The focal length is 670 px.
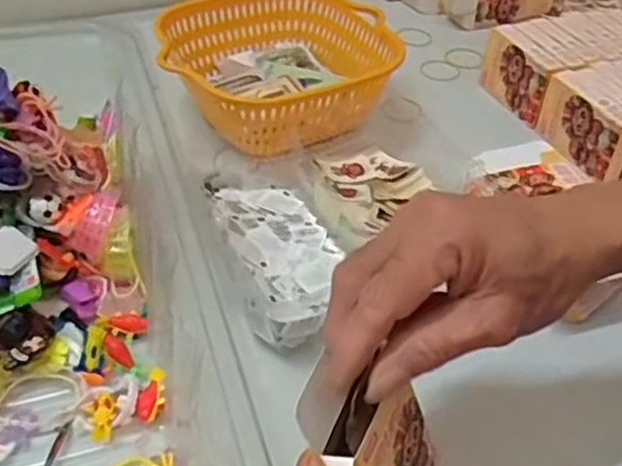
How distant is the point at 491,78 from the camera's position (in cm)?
72.6

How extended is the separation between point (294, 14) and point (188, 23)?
0.394 ft

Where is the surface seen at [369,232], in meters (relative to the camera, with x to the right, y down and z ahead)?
(0.046, 0.000, 0.531)

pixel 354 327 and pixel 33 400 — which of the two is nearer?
pixel 354 327

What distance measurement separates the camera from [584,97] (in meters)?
0.612

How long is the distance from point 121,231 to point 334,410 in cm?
21.9

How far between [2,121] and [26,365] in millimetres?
177

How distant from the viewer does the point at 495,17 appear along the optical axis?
890mm

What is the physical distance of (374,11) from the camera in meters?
0.675

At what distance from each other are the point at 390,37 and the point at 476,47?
0.245 meters

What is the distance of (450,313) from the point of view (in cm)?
29.4

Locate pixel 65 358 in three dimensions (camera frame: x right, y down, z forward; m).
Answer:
(-0.158, 0.081, 0.433)

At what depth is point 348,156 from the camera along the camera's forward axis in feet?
2.002

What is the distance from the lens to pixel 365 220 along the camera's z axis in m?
0.541

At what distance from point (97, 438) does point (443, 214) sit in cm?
24.7

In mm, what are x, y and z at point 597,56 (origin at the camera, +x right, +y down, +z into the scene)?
(290, -179, 681)

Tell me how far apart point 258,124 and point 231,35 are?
0.191 metres

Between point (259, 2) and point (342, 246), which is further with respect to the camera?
point (259, 2)

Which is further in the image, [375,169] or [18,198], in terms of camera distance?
[375,169]

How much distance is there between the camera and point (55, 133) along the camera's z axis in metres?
0.481

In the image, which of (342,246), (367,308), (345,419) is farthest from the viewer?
(342,246)

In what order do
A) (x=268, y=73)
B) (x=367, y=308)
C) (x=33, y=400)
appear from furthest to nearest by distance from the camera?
(x=268, y=73) → (x=33, y=400) → (x=367, y=308)

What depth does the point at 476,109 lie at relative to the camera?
2.373 feet
